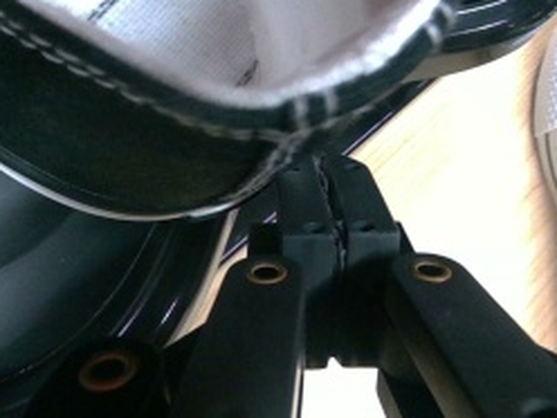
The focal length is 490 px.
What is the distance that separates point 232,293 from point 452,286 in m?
0.03

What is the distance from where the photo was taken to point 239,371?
0.06 meters

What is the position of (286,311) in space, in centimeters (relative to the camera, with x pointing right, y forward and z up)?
(0.1, 7.0, -1.5)

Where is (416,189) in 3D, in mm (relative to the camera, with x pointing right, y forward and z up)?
(69, 244, 10)

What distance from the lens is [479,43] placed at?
0.15 metres

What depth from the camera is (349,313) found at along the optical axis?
91 mm

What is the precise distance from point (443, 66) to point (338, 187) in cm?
7.4

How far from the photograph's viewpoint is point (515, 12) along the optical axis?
0.15 meters

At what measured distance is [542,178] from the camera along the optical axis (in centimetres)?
25.3

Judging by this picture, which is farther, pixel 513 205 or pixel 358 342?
pixel 513 205

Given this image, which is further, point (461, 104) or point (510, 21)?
point (461, 104)

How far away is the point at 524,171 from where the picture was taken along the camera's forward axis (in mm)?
253

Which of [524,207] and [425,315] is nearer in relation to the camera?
[425,315]

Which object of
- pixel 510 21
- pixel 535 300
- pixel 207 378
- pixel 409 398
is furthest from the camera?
pixel 535 300

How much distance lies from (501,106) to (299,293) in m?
0.23

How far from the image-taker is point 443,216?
242 millimetres

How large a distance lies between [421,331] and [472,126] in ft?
0.70

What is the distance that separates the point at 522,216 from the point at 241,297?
0.713 ft

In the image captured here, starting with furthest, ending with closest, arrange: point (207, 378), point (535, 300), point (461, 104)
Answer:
1. point (461, 104)
2. point (535, 300)
3. point (207, 378)

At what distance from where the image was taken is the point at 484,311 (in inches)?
2.71

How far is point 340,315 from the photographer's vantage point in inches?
3.60

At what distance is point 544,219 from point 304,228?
8.10 inches

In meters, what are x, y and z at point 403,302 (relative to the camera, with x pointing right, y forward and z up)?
(0.019, 0.074, -0.014)
